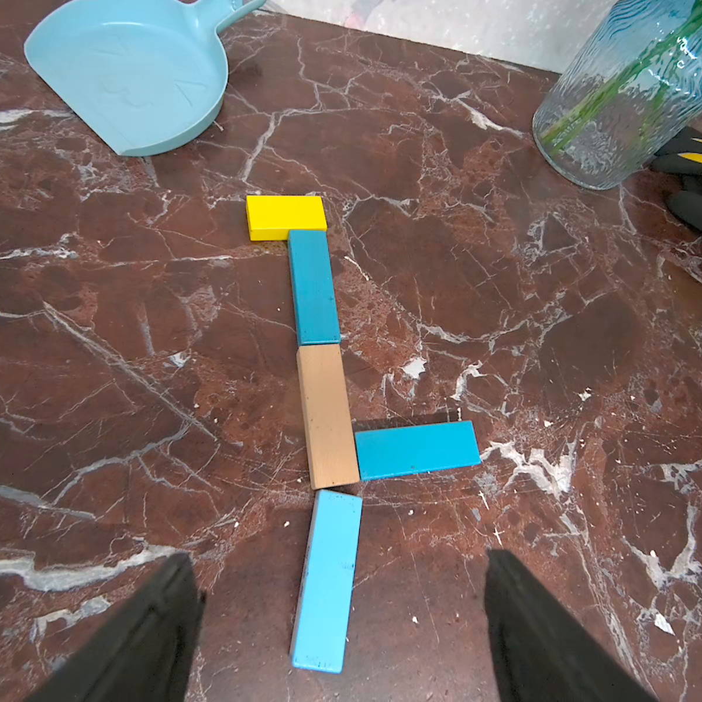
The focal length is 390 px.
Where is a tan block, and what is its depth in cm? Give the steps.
Position in the image: (331, 454)
Edge pixels: (320, 345), (335, 485)
Size in the image = √((335 - 320)² + (485 - 345)²) = 141 px
Actual size ≈ 8.9 cm
Depth = focal length · actual size / size in the image = 390 · 8.9 / 141 = 24.6 cm
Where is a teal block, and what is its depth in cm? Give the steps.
Position in the image: (312, 279)
Edge pixels: (308, 230), (319, 344)
Size in the image = √((319 - 308)² + (344 - 230)²) = 115 px
Actual size ≈ 8.8 cm
Depth = focal length · actual size / size in the image = 390 · 8.8 / 115 = 29.8 cm
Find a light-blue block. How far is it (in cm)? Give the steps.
Position in the image: (336, 520)
Edge pixels: (303, 577), (352, 584)
Size in the image = √((352 - 303)² + (584 - 577)²) = 49 px
Actual size ≈ 3.0 cm
Depth = focal length · actual size / size in the image = 390 · 3.0 / 49 = 23.9 cm
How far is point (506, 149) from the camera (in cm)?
42.8
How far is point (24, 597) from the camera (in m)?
0.206
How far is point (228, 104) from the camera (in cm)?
35.3
